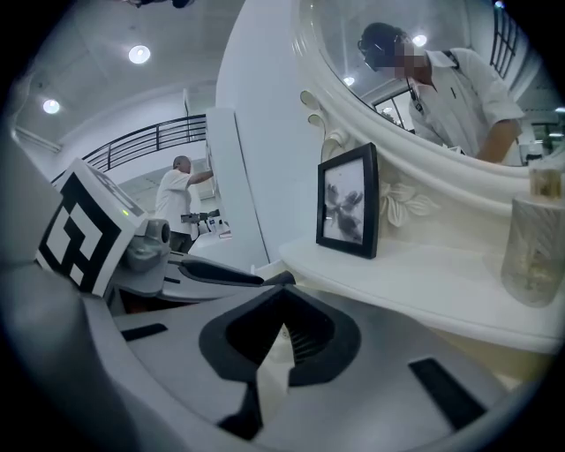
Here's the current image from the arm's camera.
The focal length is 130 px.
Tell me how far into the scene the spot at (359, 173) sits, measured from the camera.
16.8 centimeters
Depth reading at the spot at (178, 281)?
7.6 centimeters
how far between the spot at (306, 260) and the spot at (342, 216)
8.9 centimeters
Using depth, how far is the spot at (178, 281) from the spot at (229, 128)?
130.7 centimeters
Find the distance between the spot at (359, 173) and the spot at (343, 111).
11.5 centimeters
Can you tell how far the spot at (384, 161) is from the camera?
15.2 centimeters
